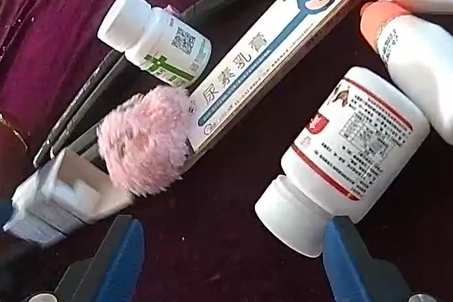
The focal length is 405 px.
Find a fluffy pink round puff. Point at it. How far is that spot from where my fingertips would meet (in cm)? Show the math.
Where the fingertips would meet: pixel (233, 235), depth ≈ 12.9 cm
Fluffy pink round puff: pixel (142, 146), depth ≈ 17.6 cm
Ahead = object depth − fingertip depth = 17.6 − 12.9 = 4.7 cm
Right of the fingertips ≈ -4.0 cm
Down from the fingertips ≈ -2.7 cm
Straight-line distance = √(ahead² + right² + down²) = √(4.7² + (-4.0)² + (-2.7)²) = 6.7 cm
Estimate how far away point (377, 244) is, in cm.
13.2
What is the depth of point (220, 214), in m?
0.18
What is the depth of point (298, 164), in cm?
12.3
